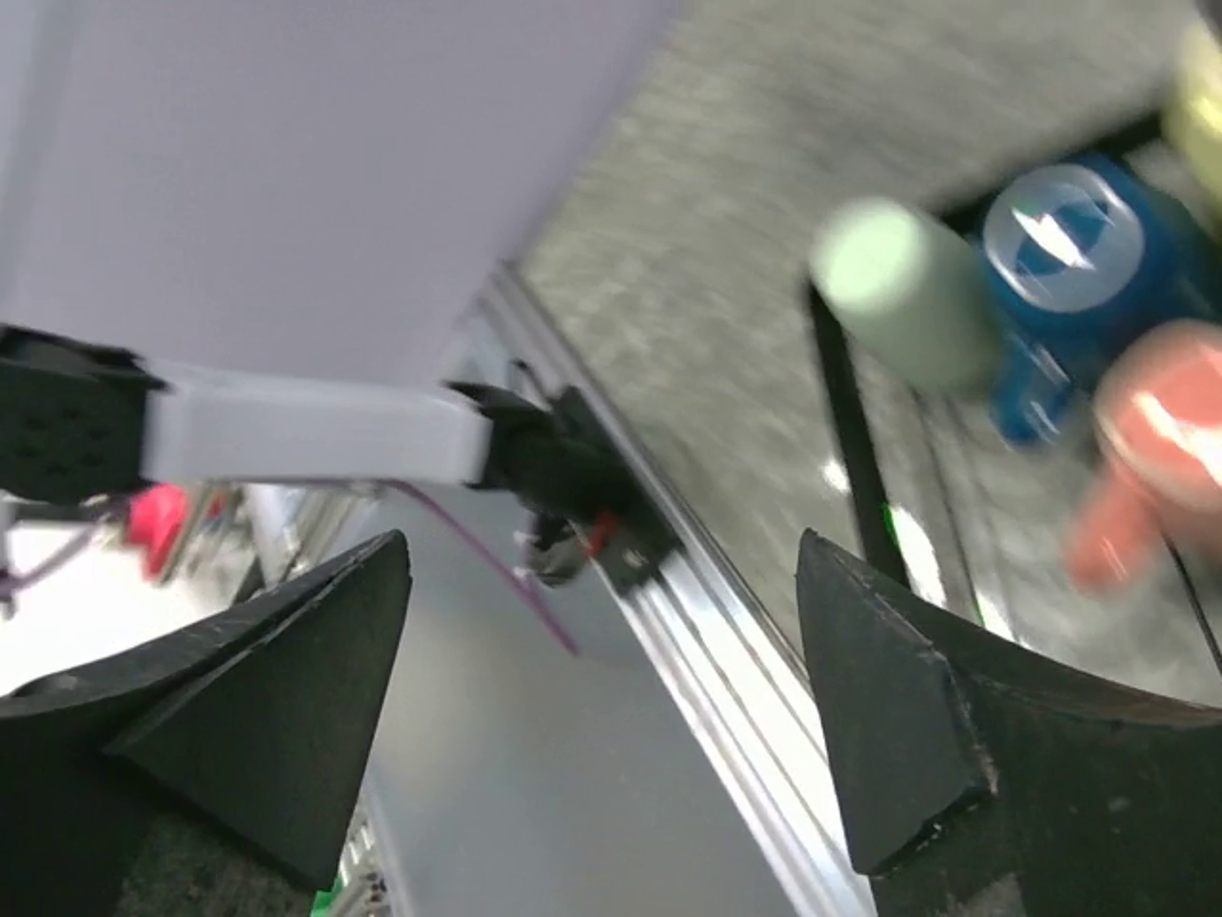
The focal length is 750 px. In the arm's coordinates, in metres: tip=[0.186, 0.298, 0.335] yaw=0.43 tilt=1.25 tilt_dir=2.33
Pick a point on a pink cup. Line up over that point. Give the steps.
Pink cup: at (1159, 396)
Going straight down, the gripper lands at: (1070, 602)
Offset right in the picture ≈ 0.069 m
Offset up in the picture ≈ 0.064 m
Picture right, in the arm's axes = (cos(yaw), sin(yaw)) = (cos(0.43), sin(0.43)) = (0.909, 0.417)
Picture up, in the arm's axes = (-sin(yaw), cos(yaw)) = (-0.417, 0.909)
Move = offset right × picture right + offset up × picture up = 0.069 × (0.909, 0.417) + 0.064 × (-0.417, 0.909) = (0.036, 0.087) m
Goal = tip + move = (0.186, 0.298) + (0.036, 0.087) = (0.222, 0.385) m
Length of the move = √(0.036² + 0.087²) = 0.094 m
Lined up before moving (within 0.02 m)? 0.094 ≥ 0.02, so no
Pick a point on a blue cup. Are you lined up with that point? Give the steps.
Blue cup: at (1096, 258)
Going straight down, the gripper lands at: (1070, 602)
Offset right in the picture ≈ 0.058 m
Offset up in the picture ≈ 0.117 m
Picture right, in the arm's axes = (cos(yaw), sin(yaw)) = (cos(0.43), sin(0.43)) = (0.909, 0.417)
Picture up, in the arm's axes = (-sin(yaw), cos(yaw)) = (-0.417, 0.909)
Move = offset right × picture right + offset up × picture up = 0.058 × (0.909, 0.417) + 0.117 × (-0.417, 0.909) = (0.004, 0.131) m
Goal = tip + move = (0.186, 0.298) + (0.004, 0.131) = (0.190, 0.429) m
Length of the move = √(0.004² + 0.131²) = 0.131 m
Lined up (within 0.02 m)? 0.131 ≥ 0.02, so no
